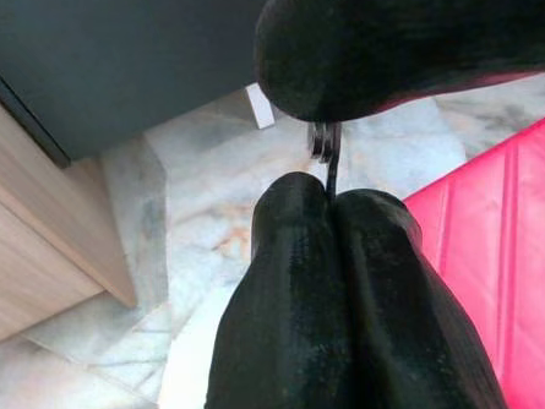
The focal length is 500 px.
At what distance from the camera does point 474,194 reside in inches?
15.79

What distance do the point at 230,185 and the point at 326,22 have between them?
0.944m

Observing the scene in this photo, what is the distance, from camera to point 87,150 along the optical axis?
0.808 metres

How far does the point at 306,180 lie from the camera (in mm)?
98

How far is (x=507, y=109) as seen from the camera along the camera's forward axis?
981mm

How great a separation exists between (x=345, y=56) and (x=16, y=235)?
0.675 metres

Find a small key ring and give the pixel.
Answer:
(322, 143)

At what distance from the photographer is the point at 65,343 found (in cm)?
88.9

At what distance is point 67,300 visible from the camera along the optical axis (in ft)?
2.657

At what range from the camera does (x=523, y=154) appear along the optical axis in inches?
16.26

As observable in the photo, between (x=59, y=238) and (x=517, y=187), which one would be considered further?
(x=59, y=238)

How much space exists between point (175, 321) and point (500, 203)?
627 mm

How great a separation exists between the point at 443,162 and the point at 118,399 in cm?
70.9

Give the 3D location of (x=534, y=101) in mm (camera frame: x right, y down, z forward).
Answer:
(535, -211, 981)

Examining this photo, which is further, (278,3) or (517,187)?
(517,187)

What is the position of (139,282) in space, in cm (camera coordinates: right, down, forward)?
(-24.4, 14.2, 92.6)

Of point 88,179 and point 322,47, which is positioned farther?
point 88,179

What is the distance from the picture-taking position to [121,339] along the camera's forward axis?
87.4cm
